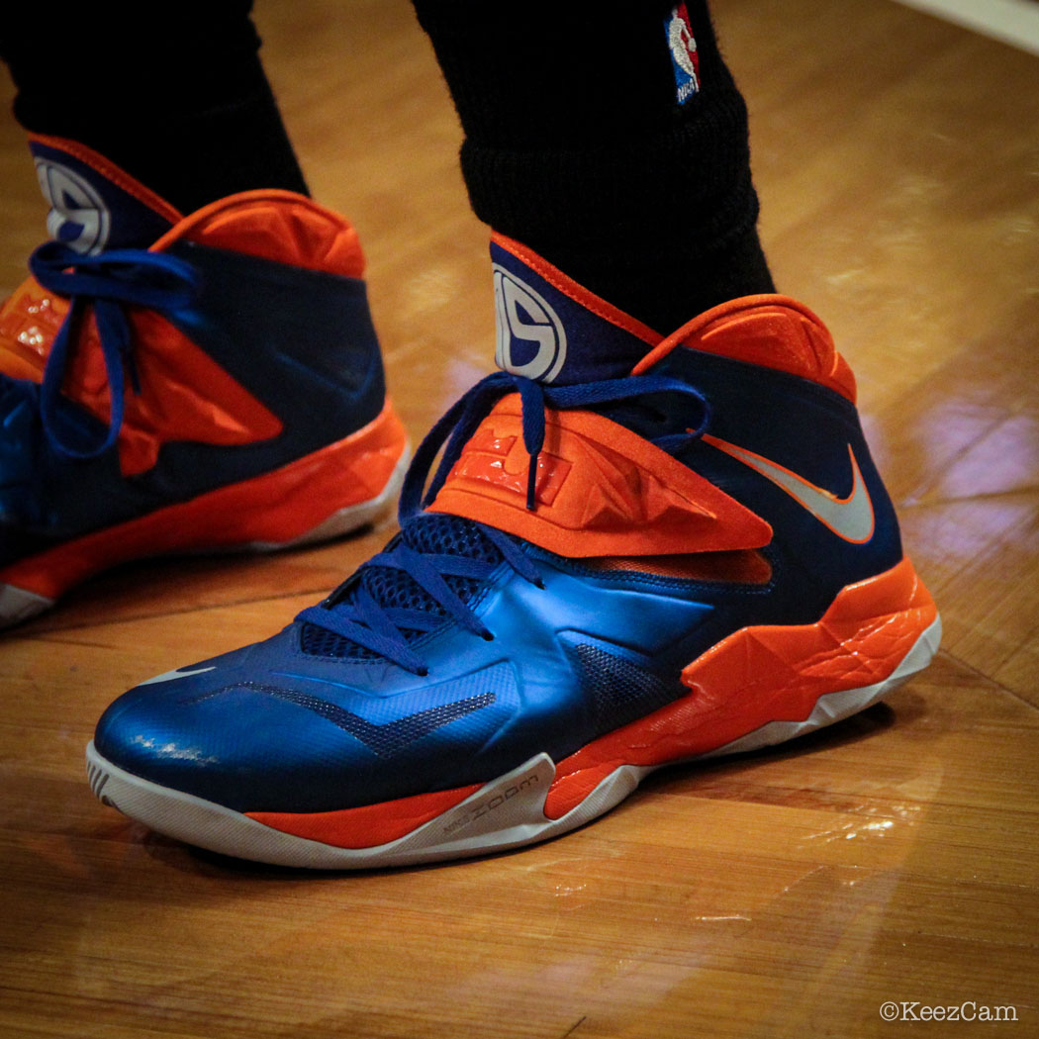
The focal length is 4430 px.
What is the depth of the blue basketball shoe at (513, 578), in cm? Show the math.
Edge pixels: (127, 690), (889, 690)
Real span parallel to the image plane ≈ 27.7 cm
Span in pixels = 889 - 127 = 762 px
Distance = focal length * real span / span in pixels = 4430 * 27.7 / 762 = 161.0 cm
